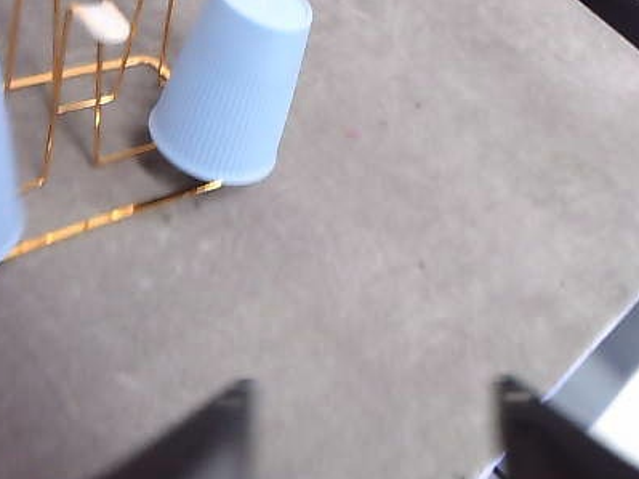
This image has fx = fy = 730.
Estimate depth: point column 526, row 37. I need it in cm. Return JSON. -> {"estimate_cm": 77.9}
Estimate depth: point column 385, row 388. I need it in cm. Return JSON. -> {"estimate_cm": 45.0}
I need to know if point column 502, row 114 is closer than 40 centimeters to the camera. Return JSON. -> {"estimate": false}
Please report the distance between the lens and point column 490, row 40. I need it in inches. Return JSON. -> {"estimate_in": 29.6}
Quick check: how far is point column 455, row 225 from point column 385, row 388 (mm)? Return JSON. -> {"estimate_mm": 166}
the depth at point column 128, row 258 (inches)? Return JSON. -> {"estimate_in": 17.8}
